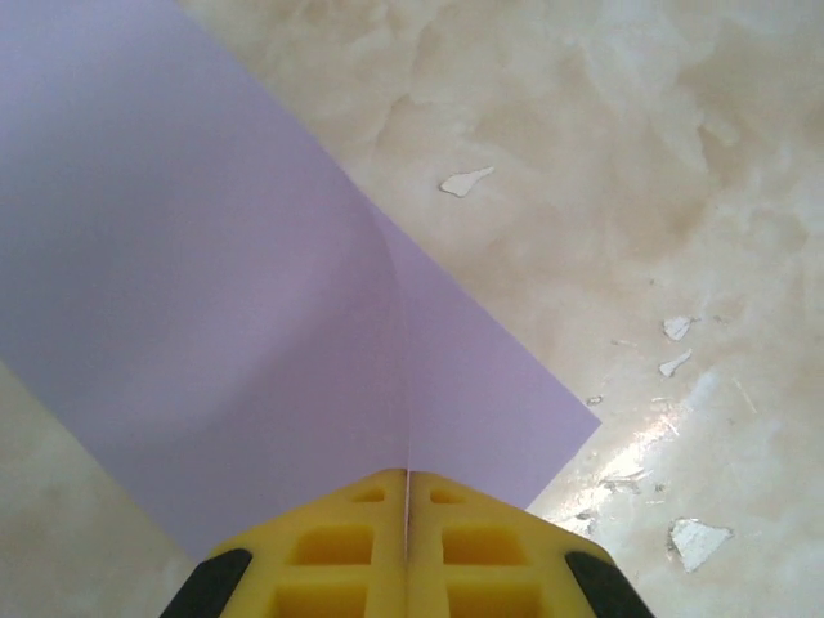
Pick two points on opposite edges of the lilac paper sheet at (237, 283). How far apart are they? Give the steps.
Actual span ≈ 9.8 cm
Edges: (81, 441), (344, 176)
Span in the image = √((344 − 81)² + (441 − 176)²) = 373 px
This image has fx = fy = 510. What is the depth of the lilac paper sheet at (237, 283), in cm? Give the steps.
Distance from the camera = focal length × actual span ÷ span in the image = 510 × 9.8 ÷ 373 = 13.4 cm
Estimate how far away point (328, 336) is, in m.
0.136
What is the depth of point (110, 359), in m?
0.132
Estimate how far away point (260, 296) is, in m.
0.136
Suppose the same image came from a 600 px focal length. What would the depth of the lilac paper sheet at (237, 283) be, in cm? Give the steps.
Distance from the camera = focal length × actual span ÷ span in the image = 600 × 9.8 ÷ 373 = 15.8 cm
